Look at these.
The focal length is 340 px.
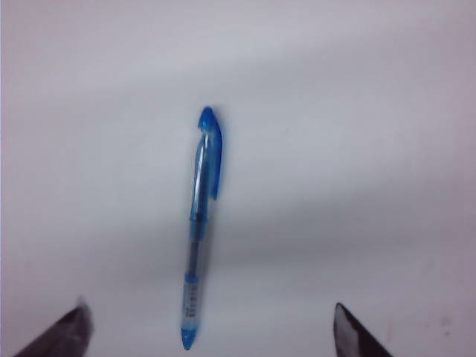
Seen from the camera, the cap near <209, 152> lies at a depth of 20.3 centimetres.
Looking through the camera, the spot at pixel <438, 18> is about 18.7 centimetres away.
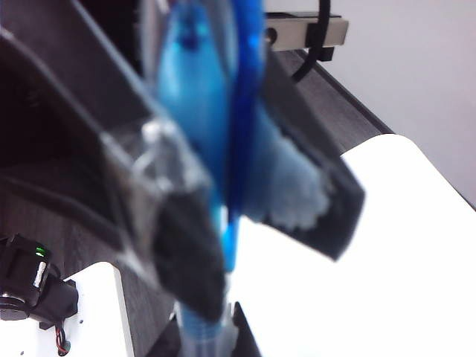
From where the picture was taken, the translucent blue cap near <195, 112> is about 5.3 centimetres away.
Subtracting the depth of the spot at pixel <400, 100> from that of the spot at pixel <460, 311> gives -82.2 centimetres.
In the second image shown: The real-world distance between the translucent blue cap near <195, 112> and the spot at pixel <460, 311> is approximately 49.2 centimetres.
